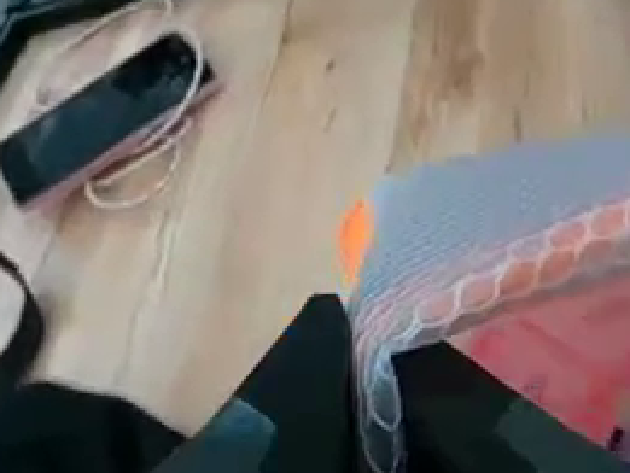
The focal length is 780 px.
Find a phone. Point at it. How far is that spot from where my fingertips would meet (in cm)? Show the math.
Where the fingertips would meet: pixel (356, 333), depth ≈ 11.0 cm
Phone: pixel (66, 146), depth ≈ 49.9 cm
Ahead = object depth - fingertip depth = 49.9 - 11.0 = 38.9 cm
Right of the fingertips ≈ -14.9 cm
Down from the fingertips ≈ -5.2 cm
Total distance = √(ahead² + right² + down²) = √(38.9² + (-14.9)² + (-5.2)²) = 42.0 cm
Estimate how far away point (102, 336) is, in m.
0.417
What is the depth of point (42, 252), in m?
0.485
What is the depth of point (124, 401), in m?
0.305
